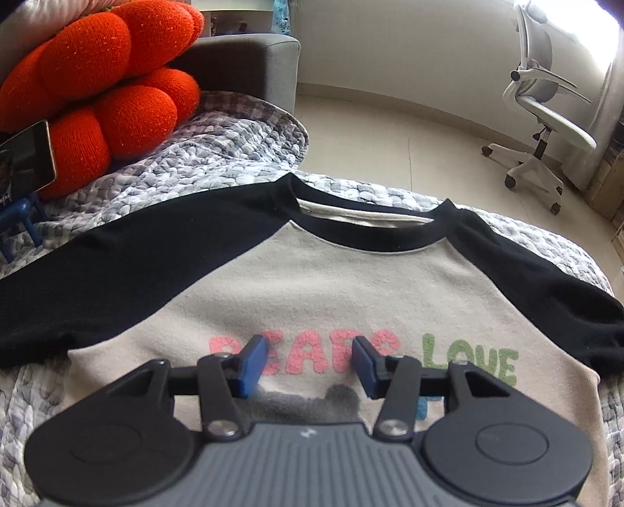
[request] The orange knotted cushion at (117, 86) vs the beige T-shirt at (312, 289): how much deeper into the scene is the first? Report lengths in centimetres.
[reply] 9.2
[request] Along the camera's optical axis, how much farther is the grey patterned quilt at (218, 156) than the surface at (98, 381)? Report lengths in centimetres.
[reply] 22.5
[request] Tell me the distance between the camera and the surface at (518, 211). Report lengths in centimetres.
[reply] 104.0
